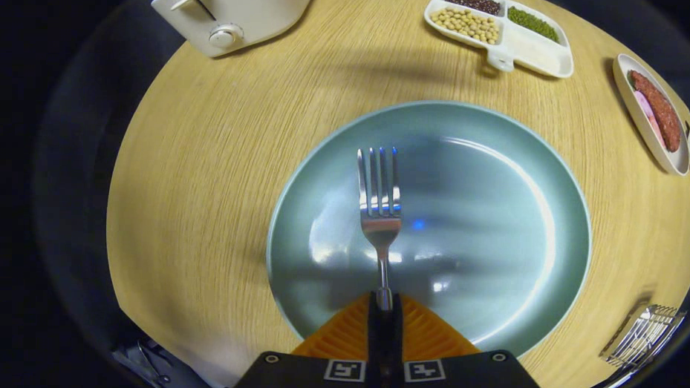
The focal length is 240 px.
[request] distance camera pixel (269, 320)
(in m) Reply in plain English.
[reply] The z-distance from the camera to pixel (269, 320) is 0.178 meters.
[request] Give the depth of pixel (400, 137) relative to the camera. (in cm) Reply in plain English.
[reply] From the viewpoint of this photo, pixel (400, 137) is 15.4 centimeters away.
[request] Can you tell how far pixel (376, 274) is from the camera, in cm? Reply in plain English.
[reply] Relative to the camera, pixel (376, 274) sits at a depth of 15.4 centimeters.
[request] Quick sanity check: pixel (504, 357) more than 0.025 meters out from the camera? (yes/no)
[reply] yes
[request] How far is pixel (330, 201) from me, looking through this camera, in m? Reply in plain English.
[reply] The distance between the lens and pixel (330, 201) is 0.162 meters.
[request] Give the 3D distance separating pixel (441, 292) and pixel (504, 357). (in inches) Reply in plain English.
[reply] The segment joining pixel (441, 292) and pixel (504, 357) has a length of 3.9 inches.
